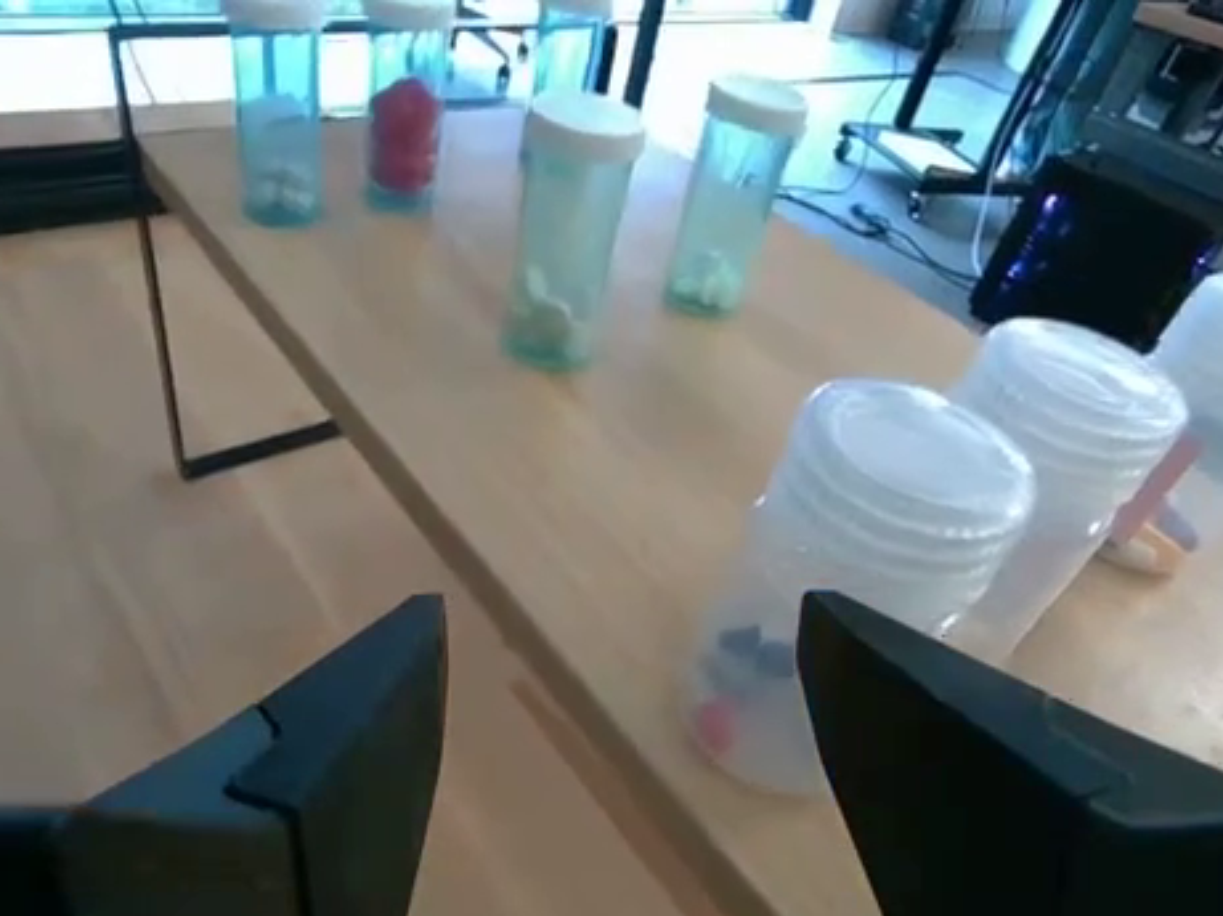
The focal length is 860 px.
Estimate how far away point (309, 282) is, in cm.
23.1
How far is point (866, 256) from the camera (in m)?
2.734
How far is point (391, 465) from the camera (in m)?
0.187
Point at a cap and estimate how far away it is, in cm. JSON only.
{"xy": [754, 102], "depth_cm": 21.4}
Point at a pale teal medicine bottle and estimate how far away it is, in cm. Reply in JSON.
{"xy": [269, 211], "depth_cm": 25.0}
